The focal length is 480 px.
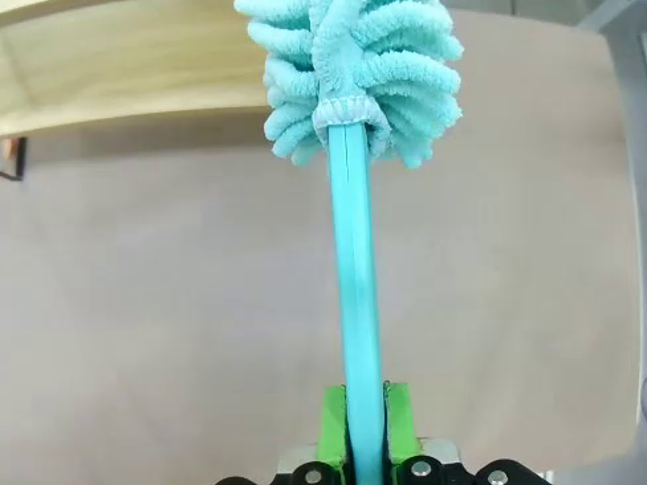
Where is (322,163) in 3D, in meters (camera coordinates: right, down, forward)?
(-0.001, -0.089, 0.538)

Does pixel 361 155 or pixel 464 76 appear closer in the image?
pixel 361 155

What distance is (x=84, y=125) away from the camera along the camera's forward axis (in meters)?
0.370

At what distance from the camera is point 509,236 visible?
0.545 meters

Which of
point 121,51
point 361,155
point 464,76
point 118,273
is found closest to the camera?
point 361,155

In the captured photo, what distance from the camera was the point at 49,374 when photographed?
49.4 cm

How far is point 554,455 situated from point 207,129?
588 millimetres

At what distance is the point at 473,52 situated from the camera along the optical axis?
0.564 m

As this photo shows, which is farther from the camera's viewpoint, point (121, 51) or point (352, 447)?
point (121, 51)

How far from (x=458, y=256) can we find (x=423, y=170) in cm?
10.7

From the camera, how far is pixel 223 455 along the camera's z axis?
19.72 inches

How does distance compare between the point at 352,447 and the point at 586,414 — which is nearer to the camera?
the point at 352,447

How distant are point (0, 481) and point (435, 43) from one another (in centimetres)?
68.1

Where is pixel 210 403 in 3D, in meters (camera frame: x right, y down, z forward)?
(-0.127, 0.178, 0.505)

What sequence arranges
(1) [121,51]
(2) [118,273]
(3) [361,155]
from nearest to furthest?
(3) [361,155] → (1) [121,51] → (2) [118,273]

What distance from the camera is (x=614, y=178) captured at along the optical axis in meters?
0.563

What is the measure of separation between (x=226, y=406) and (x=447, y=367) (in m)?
0.255

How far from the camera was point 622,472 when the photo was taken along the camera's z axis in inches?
56.07

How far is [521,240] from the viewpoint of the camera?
1.792 feet

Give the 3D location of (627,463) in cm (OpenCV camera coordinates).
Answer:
(115.7, 82.0, 143.0)

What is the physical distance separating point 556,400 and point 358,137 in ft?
1.803

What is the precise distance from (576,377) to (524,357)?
3.35 inches

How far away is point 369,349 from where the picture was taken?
0.119 metres
